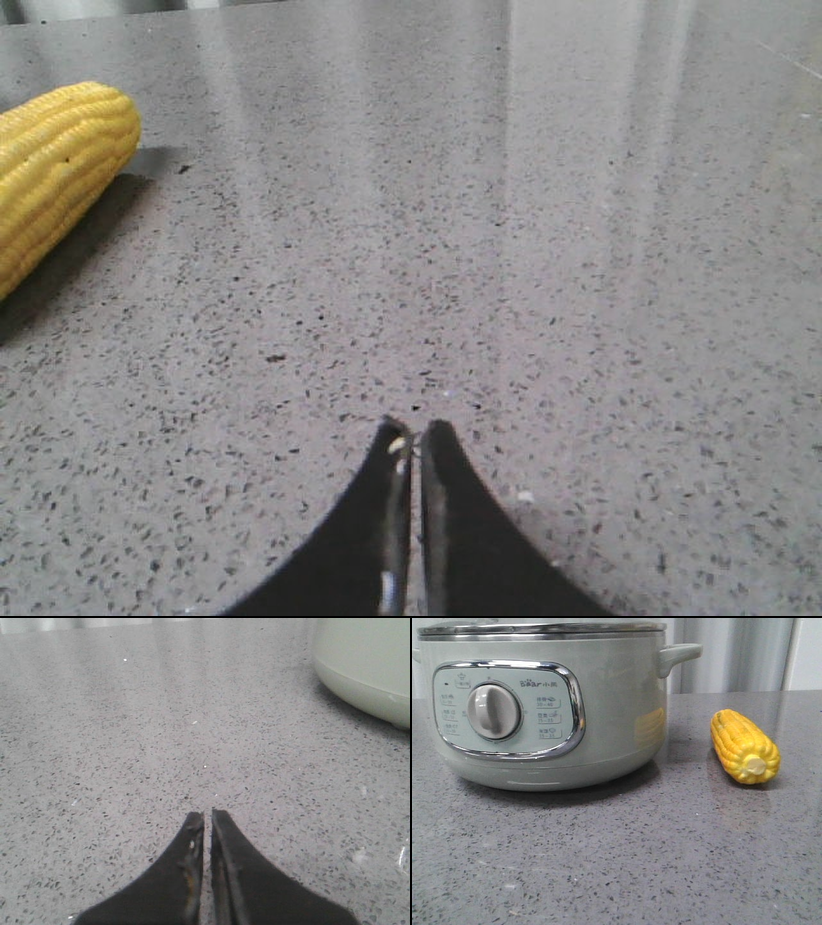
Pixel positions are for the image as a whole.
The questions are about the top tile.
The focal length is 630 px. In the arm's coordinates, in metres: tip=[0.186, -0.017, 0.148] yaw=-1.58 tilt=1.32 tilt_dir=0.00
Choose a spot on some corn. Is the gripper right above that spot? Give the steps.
Corn: pixel (58, 160)
Going straight down, the gripper lands at: (431, 577)
Gap right in the image ≈ -0.134 m
Gap up in the image ≈ 0.155 m
Image right, in the arm's axes = (cos(yaw), sin(yaw)) = (cos(-1.58), sin(-1.58)) = (-0.009, -1.000)
Image up, in the arm's axes = (-sin(yaw), cos(yaw)) = (1.000, -0.009)
Move = gap right · image right + gap up · image up = -0.134 · (-0.009, -1.000) + 0.155 · (1.000, -0.009) = (0.156, 0.133) m
Goal = tip + move = (0.186, -0.017) + (0.156, 0.133) = (0.342, 0.116) m
Distance to move = √(0.156² + 0.133²) = 0.205 m
Lined up (within 0.02 m)? 0.205 ≥ 0.02, so no
